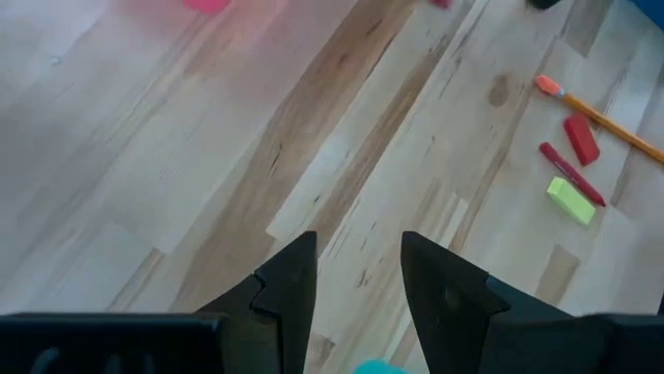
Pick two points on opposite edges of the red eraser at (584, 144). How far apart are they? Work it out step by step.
Real size ≈ 4.8 cm
Edge pixels: (572, 115), (592, 161)
Apparent size = √((592 − 572)² + (161 − 115)²) = 50 px
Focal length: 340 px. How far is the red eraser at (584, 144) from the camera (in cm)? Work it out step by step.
Depth = focal length × real size ÷ apparent size = 340 × 4.8 ÷ 50 = 32.6 cm
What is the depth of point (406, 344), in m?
0.26
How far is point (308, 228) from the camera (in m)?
0.25
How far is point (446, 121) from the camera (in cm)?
29.5
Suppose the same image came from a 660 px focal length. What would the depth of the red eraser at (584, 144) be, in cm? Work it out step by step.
Depth = focal length × real size ÷ apparent size = 660 × 4.8 ÷ 50 = 63.4 cm
